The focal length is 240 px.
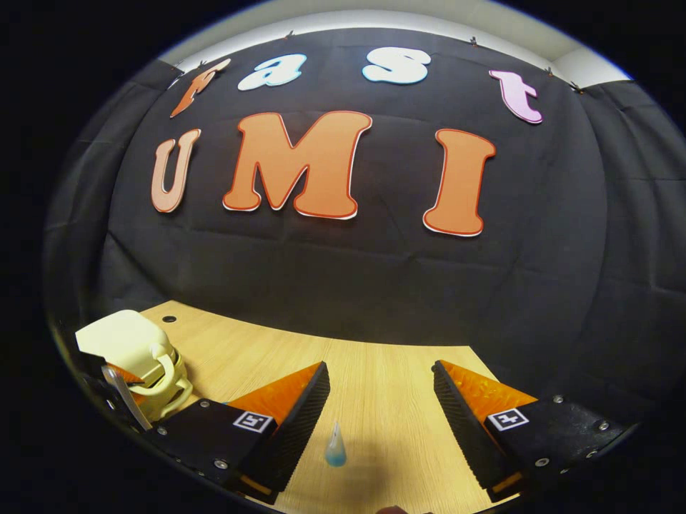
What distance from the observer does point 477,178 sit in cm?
48.2

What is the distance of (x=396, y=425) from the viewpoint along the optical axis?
0.303m

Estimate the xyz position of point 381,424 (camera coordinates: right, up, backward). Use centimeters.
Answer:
(5.4, -34.5, -30.8)

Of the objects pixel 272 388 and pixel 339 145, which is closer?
pixel 272 388

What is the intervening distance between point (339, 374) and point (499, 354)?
1.750 ft

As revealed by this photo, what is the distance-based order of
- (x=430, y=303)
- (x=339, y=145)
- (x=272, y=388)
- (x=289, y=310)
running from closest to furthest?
(x=272, y=388)
(x=339, y=145)
(x=430, y=303)
(x=289, y=310)

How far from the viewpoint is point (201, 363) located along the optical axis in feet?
1.411

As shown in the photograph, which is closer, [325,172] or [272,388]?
[272,388]

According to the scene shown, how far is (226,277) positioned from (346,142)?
21.33 inches

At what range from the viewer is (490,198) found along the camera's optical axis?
19.18 inches

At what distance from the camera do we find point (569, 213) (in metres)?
0.443

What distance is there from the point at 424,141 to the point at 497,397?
59.2cm

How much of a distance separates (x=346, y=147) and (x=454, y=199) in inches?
11.92

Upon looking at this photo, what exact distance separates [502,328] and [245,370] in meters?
0.731

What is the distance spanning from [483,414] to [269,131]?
703 millimetres

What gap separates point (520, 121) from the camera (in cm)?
41.8

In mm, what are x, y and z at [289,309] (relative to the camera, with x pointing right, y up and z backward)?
(-156, -168, -635)

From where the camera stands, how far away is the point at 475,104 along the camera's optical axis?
0.435m

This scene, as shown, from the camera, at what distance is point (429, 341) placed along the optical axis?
59.9cm

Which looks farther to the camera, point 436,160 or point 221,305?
point 221,305

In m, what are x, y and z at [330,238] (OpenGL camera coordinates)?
(-0.031, 0.052, -0.559)

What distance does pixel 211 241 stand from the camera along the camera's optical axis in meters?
0.610

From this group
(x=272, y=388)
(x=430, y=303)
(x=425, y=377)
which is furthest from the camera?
(x=430, y=303)
